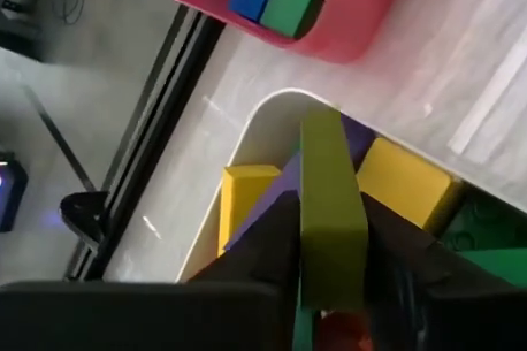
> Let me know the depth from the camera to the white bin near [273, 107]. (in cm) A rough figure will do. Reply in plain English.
The white bin near [273, 107] sits 17 centimetres from the camera.
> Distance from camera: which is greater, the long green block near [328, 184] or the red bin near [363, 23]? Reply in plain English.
Between the red bin near [363, 23] and the long green block near [328, 184], the one that lies farther from the camera is the red bin.
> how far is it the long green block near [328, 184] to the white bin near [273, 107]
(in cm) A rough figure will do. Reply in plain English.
From the long green block near [328, 184] to the white bin near [273, 107] it is 8 centimetres.
